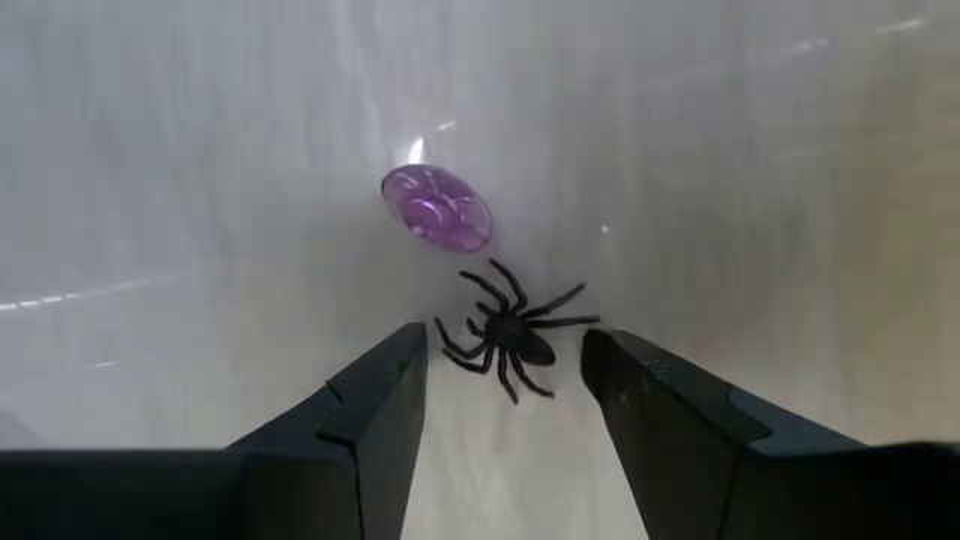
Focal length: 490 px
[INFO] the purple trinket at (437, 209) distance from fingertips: 0.037 meters
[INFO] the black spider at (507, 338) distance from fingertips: 0.007 meters
